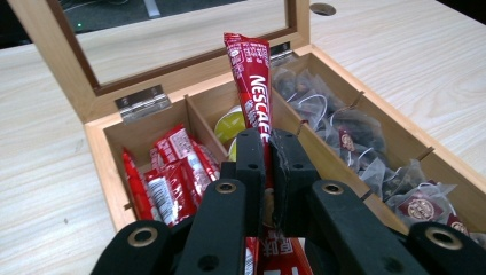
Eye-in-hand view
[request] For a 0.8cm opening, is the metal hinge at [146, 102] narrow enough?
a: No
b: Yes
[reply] a
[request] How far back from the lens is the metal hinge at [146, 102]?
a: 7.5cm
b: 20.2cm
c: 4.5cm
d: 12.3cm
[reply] b
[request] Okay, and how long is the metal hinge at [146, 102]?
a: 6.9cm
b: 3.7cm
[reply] b
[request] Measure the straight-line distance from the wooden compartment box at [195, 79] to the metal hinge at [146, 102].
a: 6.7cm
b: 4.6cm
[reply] b
